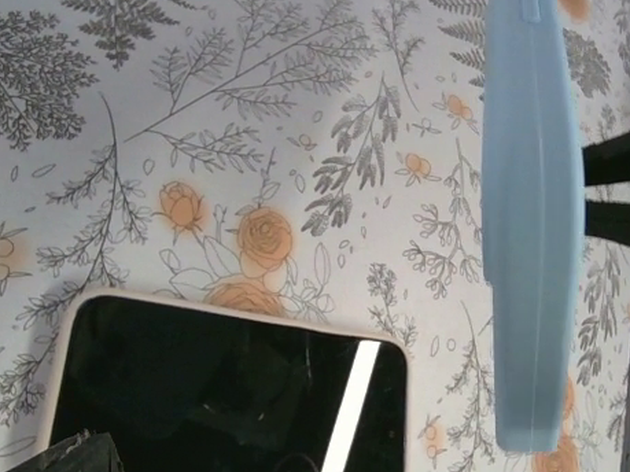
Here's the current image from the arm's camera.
I need to know: is point [445, 356] nearer the camera than the blue case at [530, 199] is?
[A] No
[B] Yes
A
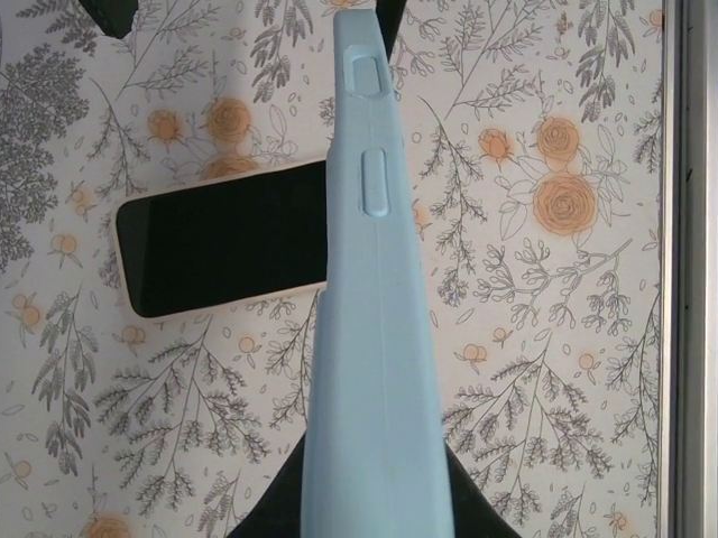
I need to know: is point [659, 141] nearer the camera than the case at [375, 337] is?
[A] No
[B] Yes
A
